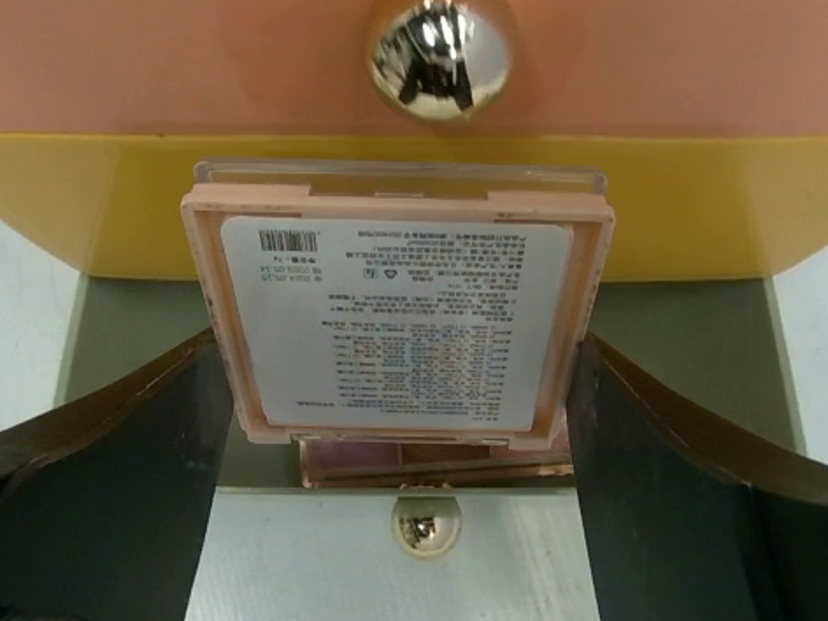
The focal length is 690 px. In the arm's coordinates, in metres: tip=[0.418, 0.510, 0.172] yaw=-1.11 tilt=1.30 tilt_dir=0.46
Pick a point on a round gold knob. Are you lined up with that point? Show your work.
Round gold knob: at (439, 55)
Where the gripper would land if lowered straight down: (401, 348)
Error right in the picture ≈ 0.006 m
Error up in the picture ≈ 0.018 m
Picture right, in the arm's axes = (cos(yaw), sin(yaw)) = (cos(-1.11), sin(-1.11)) = (0.445, -0.896)
Picture up, in the arm's axes = (-sin(yaw), cos(yaw)) = (0.896, 0.445)
Move = error right × picture right + error up × picture up = 0.006 × (0.445, -0.896) + 0.018 × (0.896, 0.445) = (0.019, 0.003) m
Goal = tip + move = (0.418, 0.510) + (0.019, 0.003) = (0.437, 0.513) m
Distance to move = √(0.019² + 0.003²) = 0.019 m
Lined up (within 0.02 m)? 0.019 < 0.02, so yes
